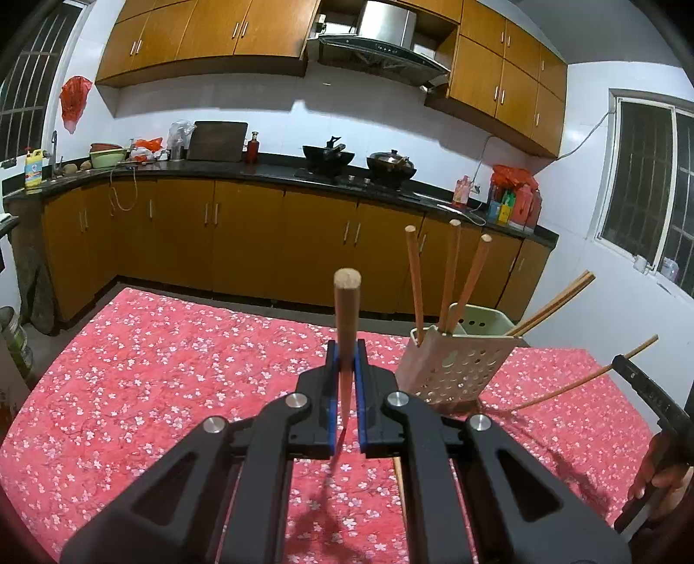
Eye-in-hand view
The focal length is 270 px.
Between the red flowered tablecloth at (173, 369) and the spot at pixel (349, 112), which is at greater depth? The spot at pixel (349, 112)
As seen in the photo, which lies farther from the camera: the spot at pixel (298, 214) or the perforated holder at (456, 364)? The spot at pixel (298, 214)
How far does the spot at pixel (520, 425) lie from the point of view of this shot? 31 cm
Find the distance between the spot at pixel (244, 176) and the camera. 120 cm
